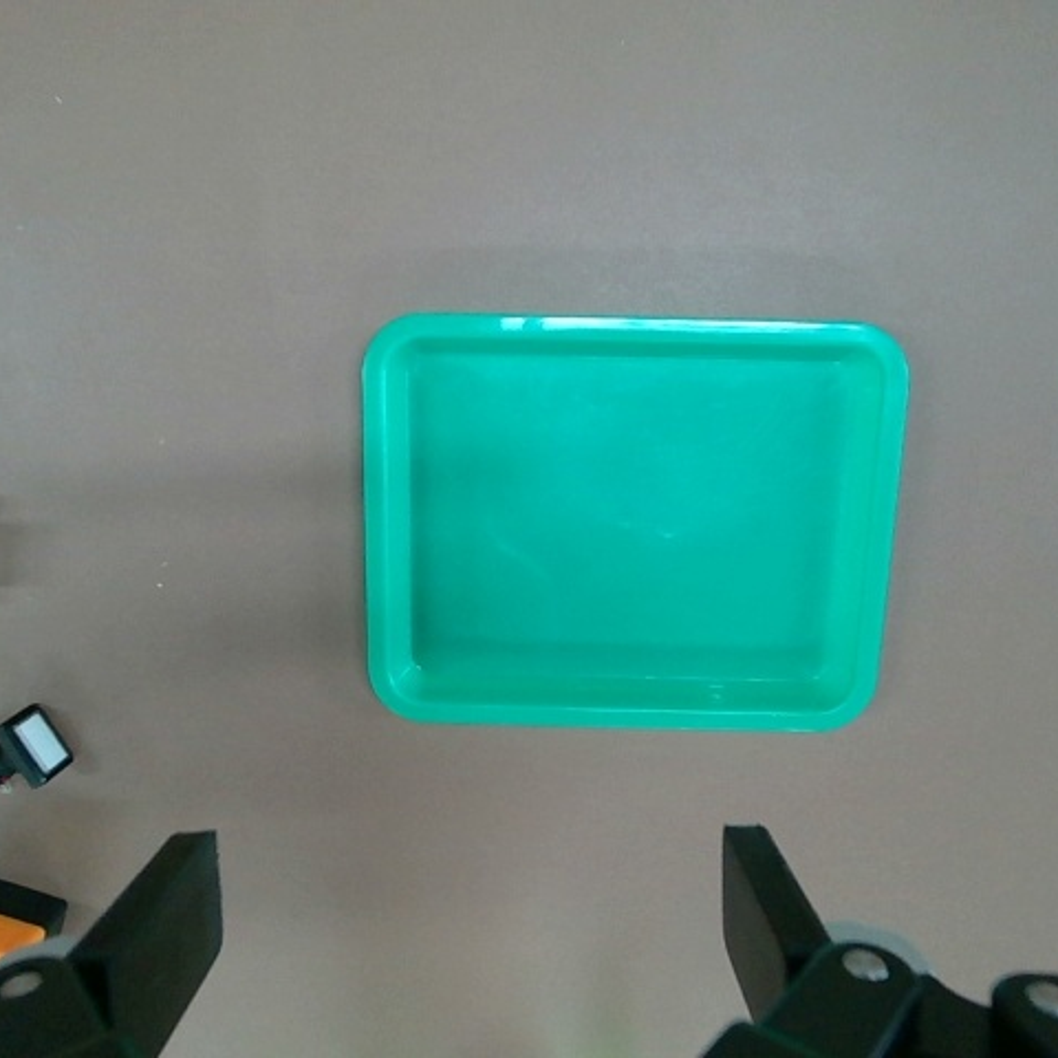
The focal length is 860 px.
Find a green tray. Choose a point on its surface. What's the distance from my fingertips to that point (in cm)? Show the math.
Where the fingertips would meet: at (471, 843), depth ≈ 16.4 cm
Green tray: at (633, 530), depth ≈ 56.3 cm
Ahead = object depth − fingertip depth = 56.3 − 16.4 = 39.9 cm
Right of the fingertips ≈ 8.0 cm
Down from the fingertips ≈ -6.1 cm
Distance = √(ahead² + right² + down²) = √(39.9² + 8.0² + (-6.1)²) = 41.1 cm
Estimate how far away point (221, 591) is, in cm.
58.0
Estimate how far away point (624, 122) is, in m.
0.510
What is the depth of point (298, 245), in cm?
53.1
